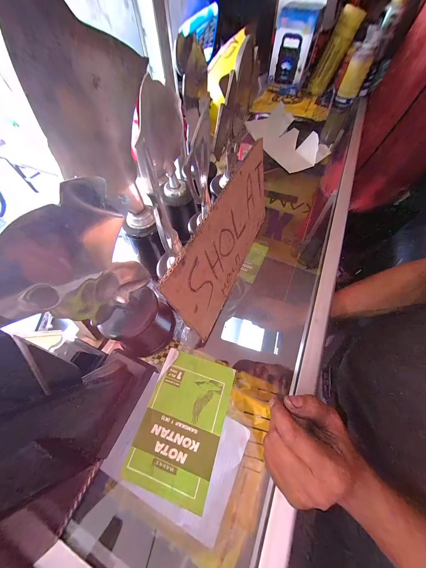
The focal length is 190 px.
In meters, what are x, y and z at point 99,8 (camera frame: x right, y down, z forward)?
(-0.606, -1.474, 1.015)

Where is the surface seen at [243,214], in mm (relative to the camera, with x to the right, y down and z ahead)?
(51, -116, 314)

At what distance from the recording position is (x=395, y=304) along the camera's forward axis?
362 mm

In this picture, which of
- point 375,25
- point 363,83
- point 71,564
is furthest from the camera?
point 363,83

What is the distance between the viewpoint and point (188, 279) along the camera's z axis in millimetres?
213

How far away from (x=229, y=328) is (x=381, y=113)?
920 millimetres

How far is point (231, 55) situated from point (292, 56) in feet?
0.981

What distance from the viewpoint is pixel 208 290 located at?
0.262 m

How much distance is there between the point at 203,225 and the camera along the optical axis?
216mm

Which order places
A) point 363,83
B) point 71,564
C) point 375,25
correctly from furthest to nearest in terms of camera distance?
point 363,83 → point 375,25 → point 71,564

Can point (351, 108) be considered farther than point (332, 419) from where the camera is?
Yes

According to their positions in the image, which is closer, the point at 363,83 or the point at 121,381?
the point at 121,381

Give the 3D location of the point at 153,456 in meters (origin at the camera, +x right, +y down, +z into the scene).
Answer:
(-0.074, 0.214, 0.235)

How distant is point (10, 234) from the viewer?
0.393ft

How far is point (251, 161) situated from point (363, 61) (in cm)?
73.3

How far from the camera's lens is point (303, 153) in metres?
0.536

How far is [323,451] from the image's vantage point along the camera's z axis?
0.563ft

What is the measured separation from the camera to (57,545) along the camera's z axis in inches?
7.75

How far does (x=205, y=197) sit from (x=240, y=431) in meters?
0.396

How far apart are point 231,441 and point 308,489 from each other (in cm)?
19.5

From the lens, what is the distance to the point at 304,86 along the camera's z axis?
684mm

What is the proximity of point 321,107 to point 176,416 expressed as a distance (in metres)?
0.980

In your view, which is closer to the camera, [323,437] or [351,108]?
[323,437]
